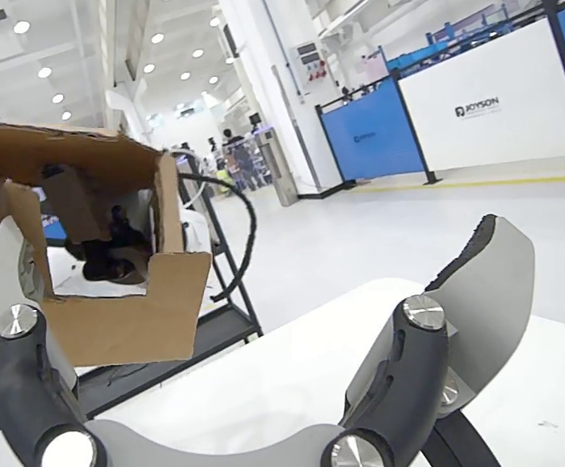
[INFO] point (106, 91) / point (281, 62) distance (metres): 3.35
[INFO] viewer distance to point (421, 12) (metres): 5.96
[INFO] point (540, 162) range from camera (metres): 3.00
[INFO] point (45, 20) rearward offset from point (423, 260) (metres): 2.40
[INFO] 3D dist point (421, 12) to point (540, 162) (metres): 4.12
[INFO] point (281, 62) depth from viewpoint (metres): 4.01
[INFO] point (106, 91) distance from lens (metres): 5.75
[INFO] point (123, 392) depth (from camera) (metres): 1.31
